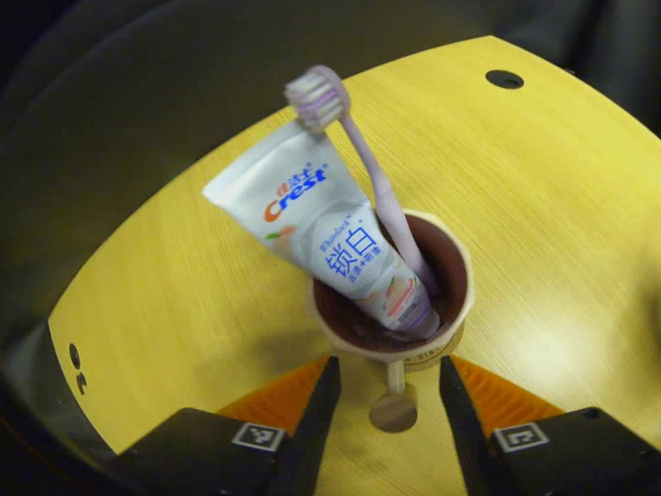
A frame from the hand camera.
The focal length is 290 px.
I need to know which is nearer the camera, the point at (510, 68) or the point at (477, 265).
The point at (477, 265)
Tell me which of the point at (550, 176) and the point at (551, 398) is more distant from the lens.
The point at (550, 176)
Estimate the real-world distance between the point at (419, 73) and the point at (477, 265).
30.0 centimeters
How much distance lies between the point at (510, 68) and the point at (263, 77), point to point?
33.9 centimeters
